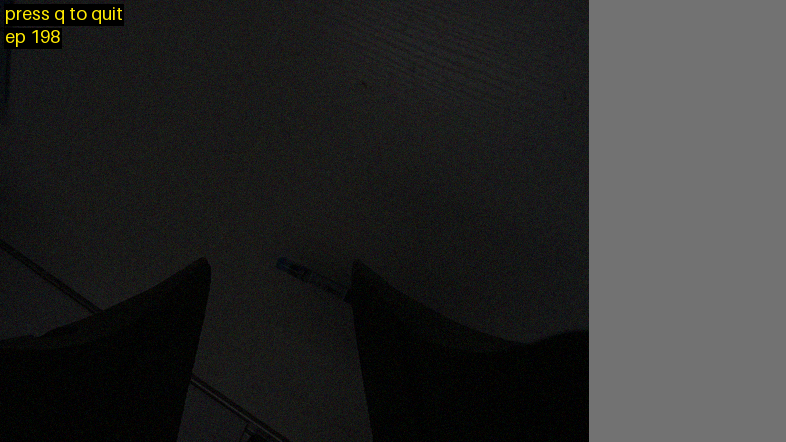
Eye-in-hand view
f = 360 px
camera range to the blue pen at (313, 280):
26.6 cm
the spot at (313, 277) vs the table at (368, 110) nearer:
The table at (368, 110)
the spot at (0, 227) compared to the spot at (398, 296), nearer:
The spot at (398, 296)
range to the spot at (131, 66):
29.6 cm
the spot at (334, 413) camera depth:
29.4 cm
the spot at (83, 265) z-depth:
37.6 cm
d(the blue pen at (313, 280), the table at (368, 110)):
12.4 cm
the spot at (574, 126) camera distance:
19.2 cm
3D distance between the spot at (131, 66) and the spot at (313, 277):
22.8 cm
